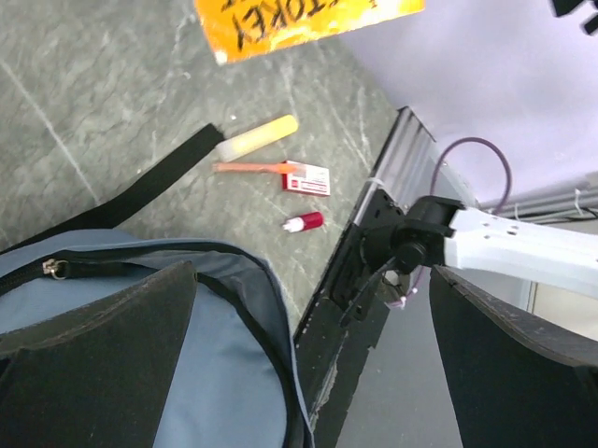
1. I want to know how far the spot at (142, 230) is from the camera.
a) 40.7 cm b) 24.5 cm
a)
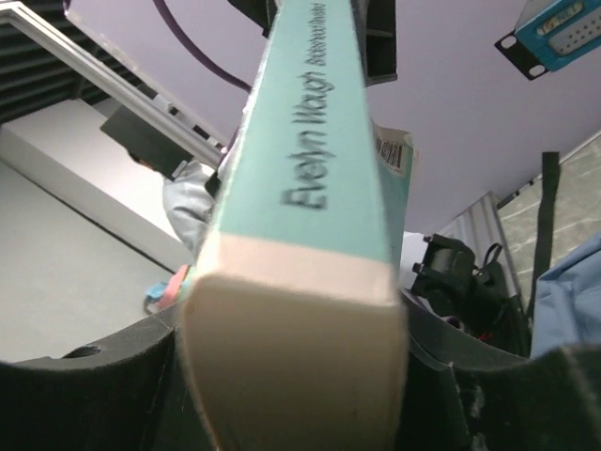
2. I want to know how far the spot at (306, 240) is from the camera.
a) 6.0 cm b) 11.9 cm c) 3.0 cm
a)
